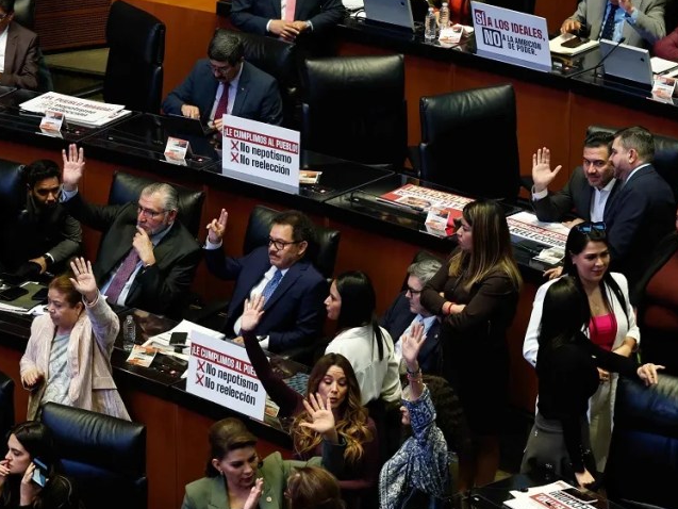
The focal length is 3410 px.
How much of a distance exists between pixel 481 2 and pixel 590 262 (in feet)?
18.6

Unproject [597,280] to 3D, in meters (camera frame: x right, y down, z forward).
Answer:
(0.94, 0.10, 12.46)

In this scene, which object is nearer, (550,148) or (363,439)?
(363,439)

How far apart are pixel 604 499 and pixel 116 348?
280cm

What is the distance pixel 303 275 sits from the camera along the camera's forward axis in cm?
1391

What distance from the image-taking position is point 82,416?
481 inches

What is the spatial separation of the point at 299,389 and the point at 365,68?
4.37m

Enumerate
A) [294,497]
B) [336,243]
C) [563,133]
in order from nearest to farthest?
1. [294,497]
2. [336,243]
3. [563,133]

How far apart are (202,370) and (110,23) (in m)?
6.07

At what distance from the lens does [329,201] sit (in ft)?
49.7

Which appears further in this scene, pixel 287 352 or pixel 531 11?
pixel 531 11

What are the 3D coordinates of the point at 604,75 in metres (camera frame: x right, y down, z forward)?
(1.29, -0.88, 16.69)

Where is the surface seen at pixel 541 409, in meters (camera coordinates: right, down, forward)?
(0.72, 0.55, 12.16)

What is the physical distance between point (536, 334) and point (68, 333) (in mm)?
1950

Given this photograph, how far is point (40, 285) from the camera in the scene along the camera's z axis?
48.8 feet

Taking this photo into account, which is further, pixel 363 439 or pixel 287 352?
pixel 287 352

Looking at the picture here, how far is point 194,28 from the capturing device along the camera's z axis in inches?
776

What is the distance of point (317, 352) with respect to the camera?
1400 centimetres

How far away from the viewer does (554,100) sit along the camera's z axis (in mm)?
16870

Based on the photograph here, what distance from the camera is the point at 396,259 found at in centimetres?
1482

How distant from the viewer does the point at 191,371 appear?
42.2 feet

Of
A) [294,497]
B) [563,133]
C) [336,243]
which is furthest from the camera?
[563,133]

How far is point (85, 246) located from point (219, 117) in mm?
1141
